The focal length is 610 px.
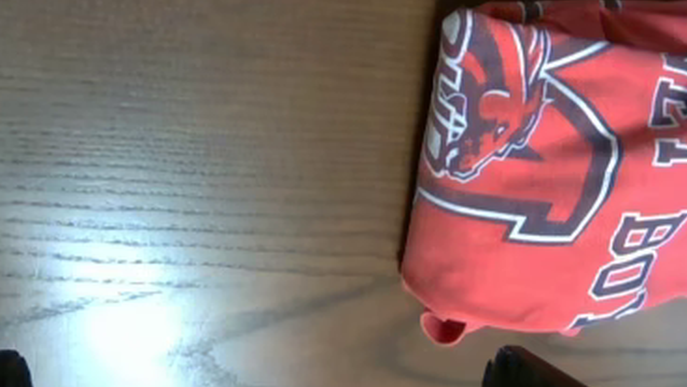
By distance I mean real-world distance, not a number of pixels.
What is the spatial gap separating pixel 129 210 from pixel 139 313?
5.0cm

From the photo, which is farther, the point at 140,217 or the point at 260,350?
the point at 260,350

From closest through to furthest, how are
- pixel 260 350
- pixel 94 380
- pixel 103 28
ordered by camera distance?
1. pixel 103 28
2. pixel 94 380
3. pixel 260 350

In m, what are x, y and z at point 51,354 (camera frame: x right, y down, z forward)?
(-0.127, 0.070, 0.253)

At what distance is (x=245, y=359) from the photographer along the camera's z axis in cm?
29.3

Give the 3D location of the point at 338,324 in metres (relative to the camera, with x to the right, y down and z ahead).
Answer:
(-0.003, 0.064, 0.306)

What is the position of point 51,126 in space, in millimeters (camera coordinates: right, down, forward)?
(-111, -25, 217)

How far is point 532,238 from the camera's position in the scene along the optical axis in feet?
0.880

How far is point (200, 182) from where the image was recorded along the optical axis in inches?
9.80

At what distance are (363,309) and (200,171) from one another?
113 mm

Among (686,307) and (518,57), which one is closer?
(518,57)

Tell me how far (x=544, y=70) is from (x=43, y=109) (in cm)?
19.3

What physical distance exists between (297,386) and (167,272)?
0.321 feet

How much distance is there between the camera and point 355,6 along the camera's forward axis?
246 mm

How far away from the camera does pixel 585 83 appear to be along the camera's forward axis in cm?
25.2

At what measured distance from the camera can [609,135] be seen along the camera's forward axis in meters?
0.261

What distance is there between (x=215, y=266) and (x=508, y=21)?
0.163 m

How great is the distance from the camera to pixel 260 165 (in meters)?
0.257

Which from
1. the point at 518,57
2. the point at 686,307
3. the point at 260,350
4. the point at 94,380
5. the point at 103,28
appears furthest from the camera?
the point at 686,307

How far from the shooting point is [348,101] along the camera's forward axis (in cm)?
26.1

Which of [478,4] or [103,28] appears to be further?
[478,4]

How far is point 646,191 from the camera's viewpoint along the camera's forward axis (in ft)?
0.897

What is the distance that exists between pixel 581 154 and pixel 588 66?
0.116 ft
